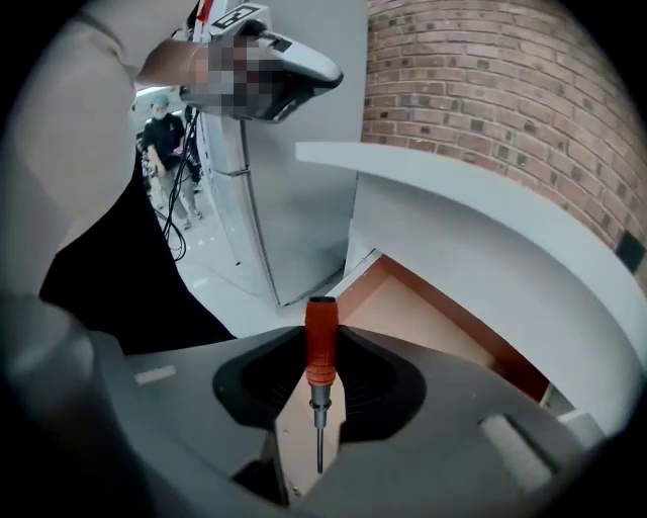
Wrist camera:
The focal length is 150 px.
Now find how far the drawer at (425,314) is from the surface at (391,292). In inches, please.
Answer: Just about 2.6 inches.
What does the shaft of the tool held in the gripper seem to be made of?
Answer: It seems to be made of metal.
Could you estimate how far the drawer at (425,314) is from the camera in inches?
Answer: Around 8.3 inches.
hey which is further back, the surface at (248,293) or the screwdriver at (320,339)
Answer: That's the surface at (248,293).
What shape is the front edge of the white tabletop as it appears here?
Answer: Curved, like an arc
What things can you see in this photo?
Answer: There is a screwdriver, an open drawer under a white top, a brick wall, a tall grey cabinet-like unit, some dark cables and people.
